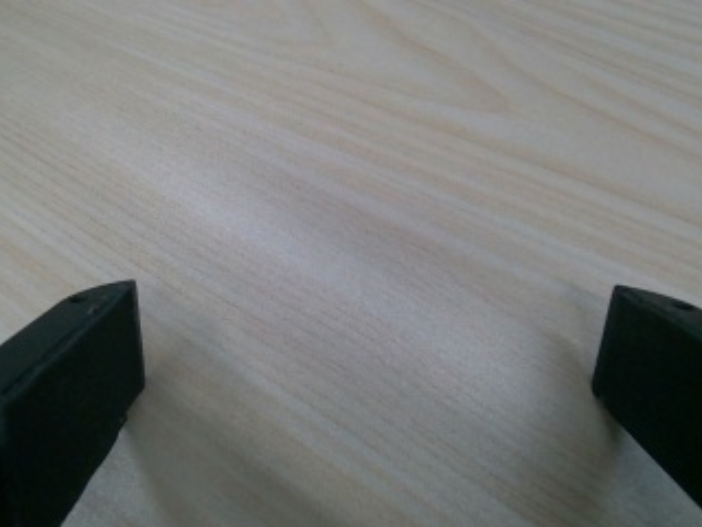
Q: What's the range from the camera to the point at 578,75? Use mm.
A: 142 millimeters from the camera.
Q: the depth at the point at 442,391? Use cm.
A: I'd estimate 9.9 centimeters.
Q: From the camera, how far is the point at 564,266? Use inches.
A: It's roughly 4.5 inches from the lens.
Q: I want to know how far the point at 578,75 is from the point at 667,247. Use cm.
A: Close to 5.7 centimeters.
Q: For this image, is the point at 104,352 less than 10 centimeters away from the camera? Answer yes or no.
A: yes
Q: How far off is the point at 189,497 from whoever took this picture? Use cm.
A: 8.7 centimeters, roughly.
